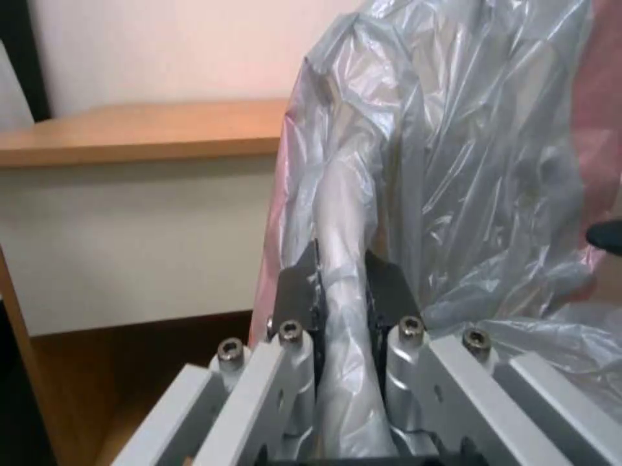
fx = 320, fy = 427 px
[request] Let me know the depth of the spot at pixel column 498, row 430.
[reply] approximately 6.2 cm
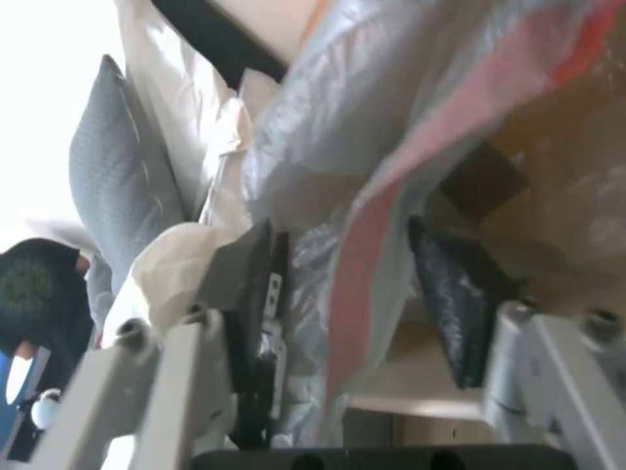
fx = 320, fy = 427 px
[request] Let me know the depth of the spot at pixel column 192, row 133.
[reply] approximately 54.1 cm
